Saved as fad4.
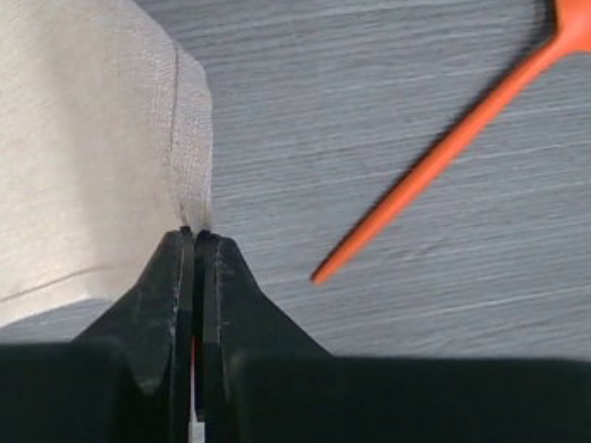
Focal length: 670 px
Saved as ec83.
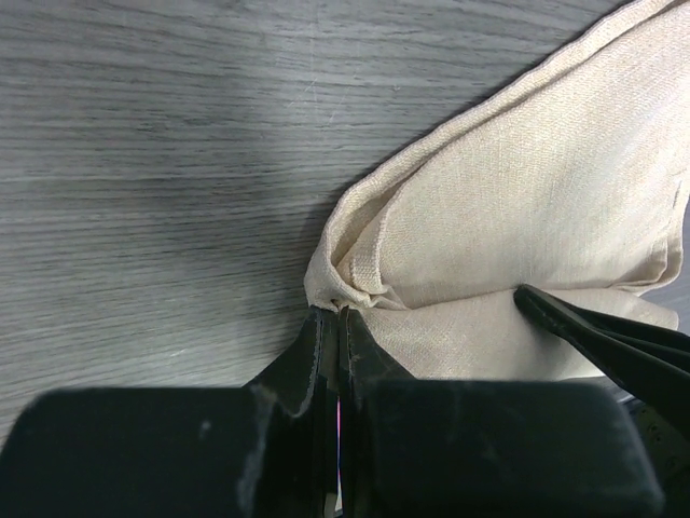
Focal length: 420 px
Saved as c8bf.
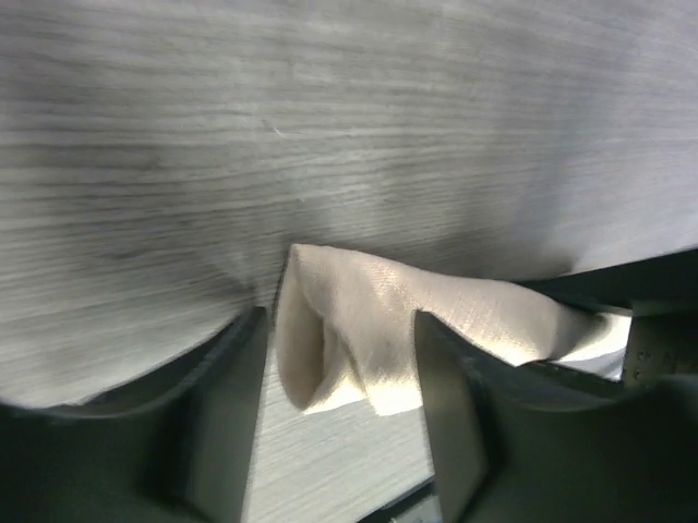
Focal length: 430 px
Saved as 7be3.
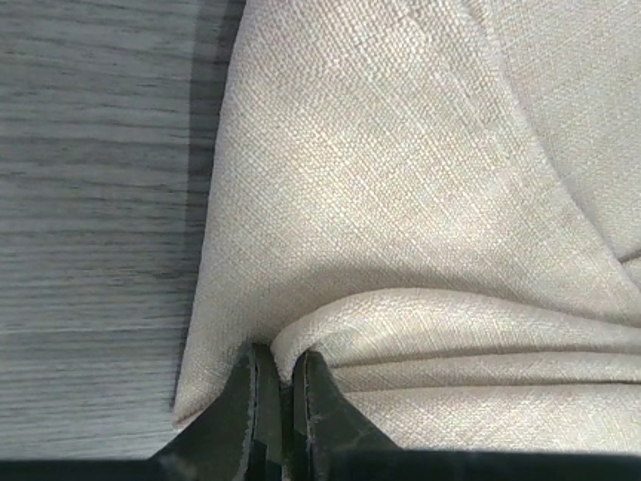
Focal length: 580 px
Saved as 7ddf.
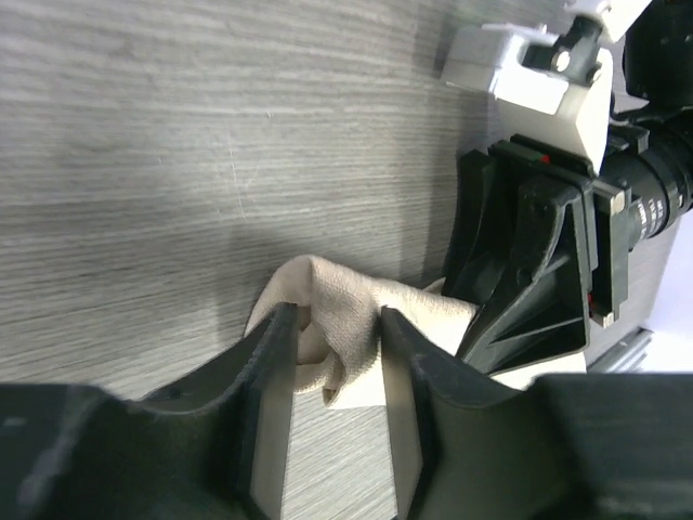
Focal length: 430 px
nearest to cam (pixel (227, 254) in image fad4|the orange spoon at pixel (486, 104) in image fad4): Pixel (227, 254) in image fad4.
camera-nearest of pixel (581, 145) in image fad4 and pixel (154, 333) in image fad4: Pixel (154, 333) in image fad4.
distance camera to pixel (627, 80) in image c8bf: 9.0 in.
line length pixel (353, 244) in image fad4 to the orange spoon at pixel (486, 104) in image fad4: 2.9 in.
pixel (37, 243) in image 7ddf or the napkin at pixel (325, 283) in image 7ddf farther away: The napkin at pixel (325, 283) in image 7ddf.
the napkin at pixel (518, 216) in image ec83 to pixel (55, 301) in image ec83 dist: 6.5 in.
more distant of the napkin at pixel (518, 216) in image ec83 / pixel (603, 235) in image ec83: Pixel (603, 235) in image ec83.
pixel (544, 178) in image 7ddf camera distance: 7.1 in.
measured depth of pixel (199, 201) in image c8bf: 4.9 in.
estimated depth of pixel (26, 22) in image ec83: 3.0 in.
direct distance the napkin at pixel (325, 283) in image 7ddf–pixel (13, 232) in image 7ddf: 3.7 in.
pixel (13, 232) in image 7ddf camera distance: 4.4 in.
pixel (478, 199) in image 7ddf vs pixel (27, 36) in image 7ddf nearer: Pixel (27, 36) in image 7ddf.
